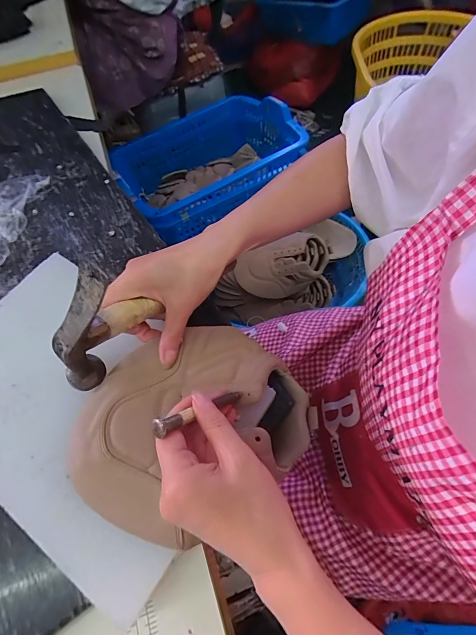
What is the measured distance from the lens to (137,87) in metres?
0.934

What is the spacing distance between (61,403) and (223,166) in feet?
3.096

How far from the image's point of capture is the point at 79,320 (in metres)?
0.225

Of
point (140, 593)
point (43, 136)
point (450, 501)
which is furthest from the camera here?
point (43, 136)

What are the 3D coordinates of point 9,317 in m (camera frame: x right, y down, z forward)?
(-0.232, 0.000, 0.334)

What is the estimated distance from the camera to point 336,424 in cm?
41.0

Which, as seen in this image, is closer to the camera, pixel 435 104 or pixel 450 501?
pixel 450 501

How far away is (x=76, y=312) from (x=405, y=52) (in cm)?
135.4

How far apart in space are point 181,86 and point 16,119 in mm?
712

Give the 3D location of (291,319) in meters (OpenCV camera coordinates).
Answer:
(0.094, 0.004, 0.576)

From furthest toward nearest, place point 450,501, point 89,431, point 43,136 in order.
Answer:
point 43,136 → point 89,431 → point 450,501

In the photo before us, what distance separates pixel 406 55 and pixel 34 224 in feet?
4.138

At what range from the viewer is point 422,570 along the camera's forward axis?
0.354 meters

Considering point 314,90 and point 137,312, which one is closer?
point 137,312

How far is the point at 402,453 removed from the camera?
21.6 cm

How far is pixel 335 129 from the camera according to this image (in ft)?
5.036

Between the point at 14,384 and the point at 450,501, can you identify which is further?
the point at 14,384

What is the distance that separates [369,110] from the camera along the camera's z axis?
306mm

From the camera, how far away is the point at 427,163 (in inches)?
10.81

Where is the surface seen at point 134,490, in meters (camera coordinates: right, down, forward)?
(-0.078, 0.130, 0.248)

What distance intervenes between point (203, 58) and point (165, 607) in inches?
50.47

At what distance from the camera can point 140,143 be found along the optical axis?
0.976 meters

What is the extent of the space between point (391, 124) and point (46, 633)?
47.5 cm
